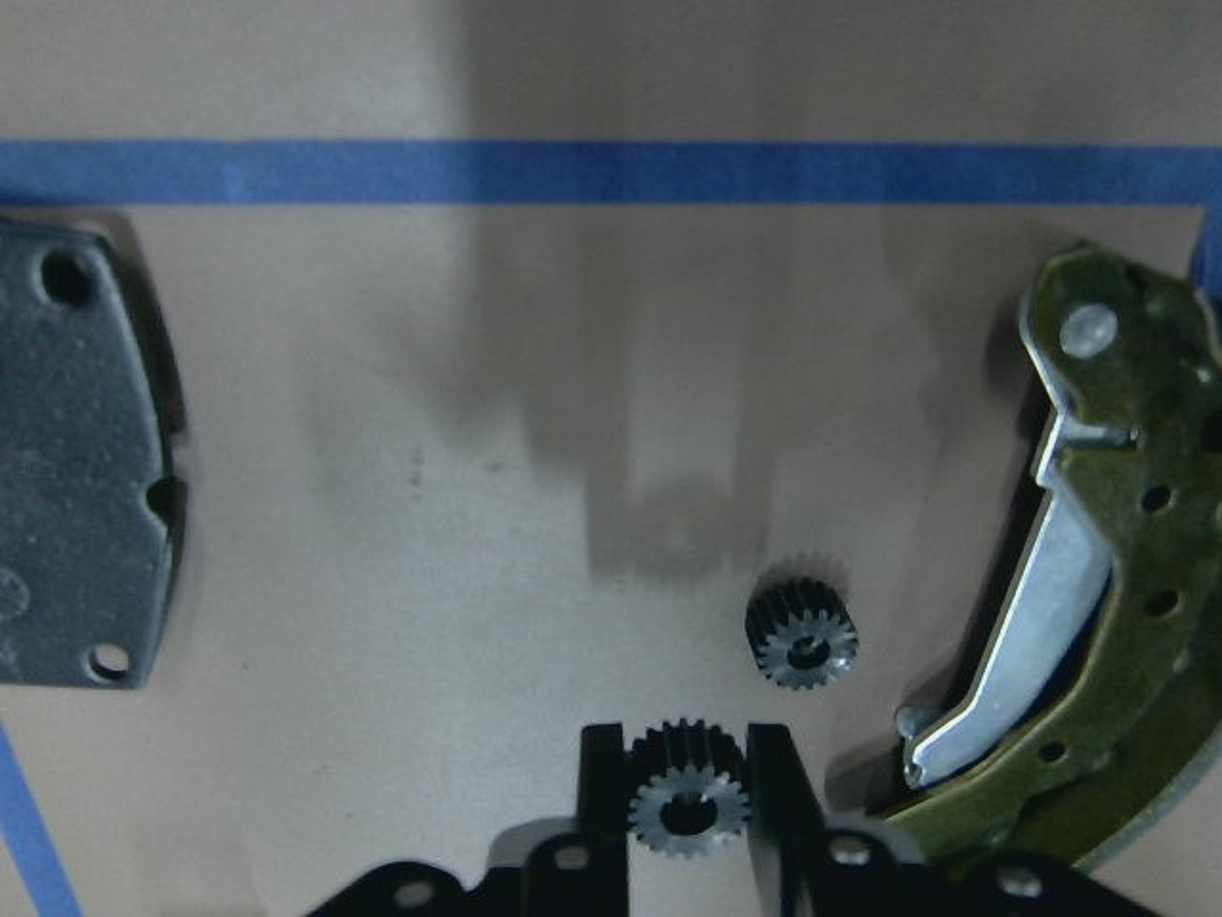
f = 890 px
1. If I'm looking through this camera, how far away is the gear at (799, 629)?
7.0 inches.
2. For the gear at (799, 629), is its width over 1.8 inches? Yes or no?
No.
